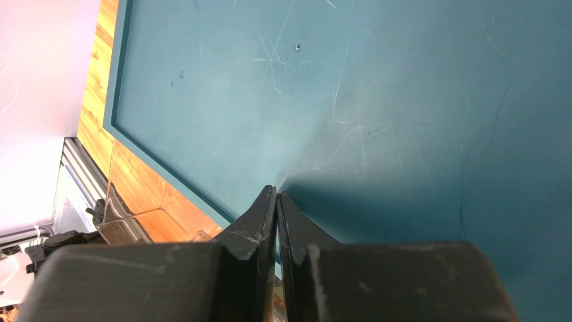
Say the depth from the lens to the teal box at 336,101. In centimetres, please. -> 13.2
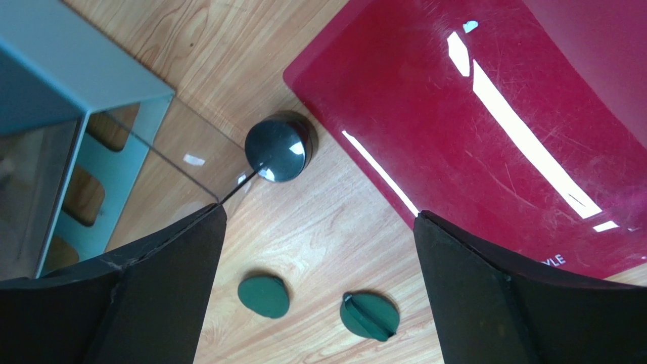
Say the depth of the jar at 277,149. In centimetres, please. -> 22.0
